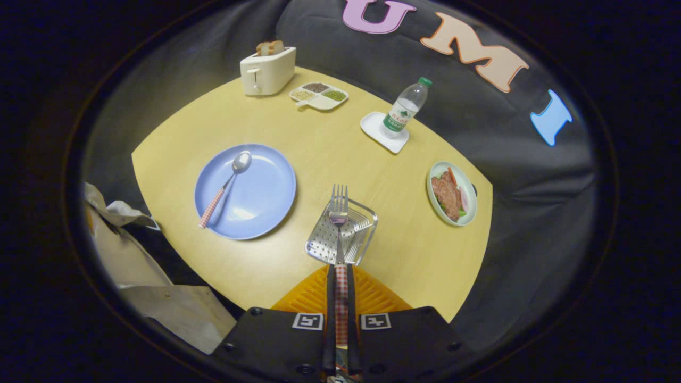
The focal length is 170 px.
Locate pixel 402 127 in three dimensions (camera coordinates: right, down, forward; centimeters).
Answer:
(15.3, -21.4, 40.9)

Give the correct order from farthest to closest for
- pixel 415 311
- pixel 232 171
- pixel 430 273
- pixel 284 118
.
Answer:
pixel 284 118, pixel 430 273, pixel 232 171, pixel 415 311

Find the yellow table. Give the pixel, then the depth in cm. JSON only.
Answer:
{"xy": [318, 154], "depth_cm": 38.4}

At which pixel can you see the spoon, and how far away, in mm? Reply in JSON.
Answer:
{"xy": [242, 163], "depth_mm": 317}

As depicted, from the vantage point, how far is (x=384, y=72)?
0.47 metres

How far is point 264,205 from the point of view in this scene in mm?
309

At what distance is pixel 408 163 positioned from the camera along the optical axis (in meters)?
0.43

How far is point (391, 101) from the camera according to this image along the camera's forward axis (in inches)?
22.05

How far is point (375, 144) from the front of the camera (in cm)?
43.1

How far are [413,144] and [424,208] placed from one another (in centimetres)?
22.1

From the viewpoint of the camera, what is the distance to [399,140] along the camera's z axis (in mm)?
448

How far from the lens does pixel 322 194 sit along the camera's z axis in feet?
1.16

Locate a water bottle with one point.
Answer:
(405, 109)

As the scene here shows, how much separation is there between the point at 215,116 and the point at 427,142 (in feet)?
2.20

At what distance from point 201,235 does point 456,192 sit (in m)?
0.62

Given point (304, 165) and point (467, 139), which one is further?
point (467, 139)

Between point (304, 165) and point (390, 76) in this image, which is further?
point (390, 76)

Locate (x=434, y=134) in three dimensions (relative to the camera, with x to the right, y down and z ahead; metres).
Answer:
(0.320, -0.259, 0.521)

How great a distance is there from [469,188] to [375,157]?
31.7 cm

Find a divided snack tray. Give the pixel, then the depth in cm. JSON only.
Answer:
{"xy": [318, 96], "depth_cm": 43.7}

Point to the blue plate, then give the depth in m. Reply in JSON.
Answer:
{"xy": [260, 197], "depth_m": 0.312}

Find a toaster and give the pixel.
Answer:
(268, 70)

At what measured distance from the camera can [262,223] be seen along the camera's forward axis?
29.1 centimetres
